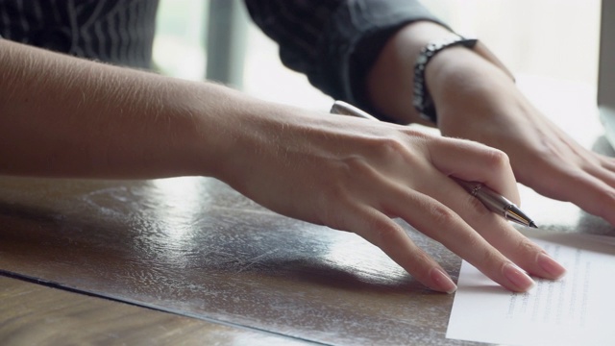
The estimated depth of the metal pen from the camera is 0.739 metres.
